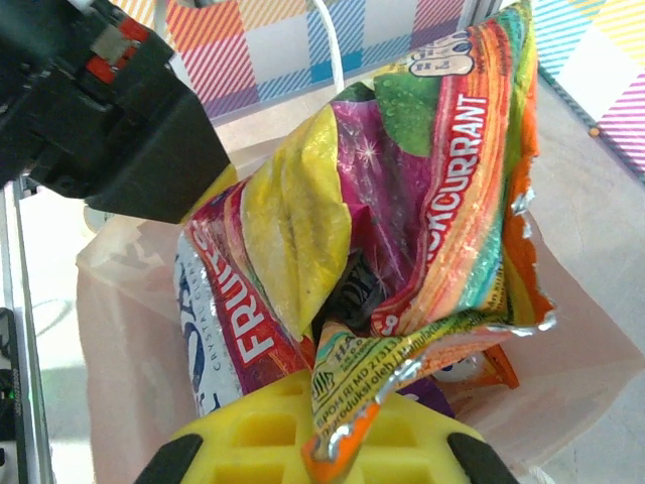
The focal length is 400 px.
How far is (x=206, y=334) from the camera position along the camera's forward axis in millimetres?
118

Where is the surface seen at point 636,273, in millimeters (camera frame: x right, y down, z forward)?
(345, 33, 424)

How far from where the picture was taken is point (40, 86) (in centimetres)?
10.9

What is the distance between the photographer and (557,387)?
183 mm

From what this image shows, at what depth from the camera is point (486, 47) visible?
0.269 ft

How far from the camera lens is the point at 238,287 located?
11.2 cm

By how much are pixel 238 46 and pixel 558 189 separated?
44.4 cm

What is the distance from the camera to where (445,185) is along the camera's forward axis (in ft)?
0.24

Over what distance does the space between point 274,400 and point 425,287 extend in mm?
36

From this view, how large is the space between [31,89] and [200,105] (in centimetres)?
5.3

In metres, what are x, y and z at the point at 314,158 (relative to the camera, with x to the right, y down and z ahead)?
(-0.001, -0.017, 0.081)

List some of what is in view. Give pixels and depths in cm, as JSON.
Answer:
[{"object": "bag", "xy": [121, 333], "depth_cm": 19.0}]

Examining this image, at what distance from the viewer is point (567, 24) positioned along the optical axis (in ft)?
1.67

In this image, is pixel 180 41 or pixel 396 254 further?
pixel 180 41

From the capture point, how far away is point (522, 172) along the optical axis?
2.79 inches

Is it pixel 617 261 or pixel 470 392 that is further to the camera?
pixel 617 261

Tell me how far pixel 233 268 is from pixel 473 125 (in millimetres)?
72

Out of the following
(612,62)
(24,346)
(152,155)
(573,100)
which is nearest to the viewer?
(152,155)
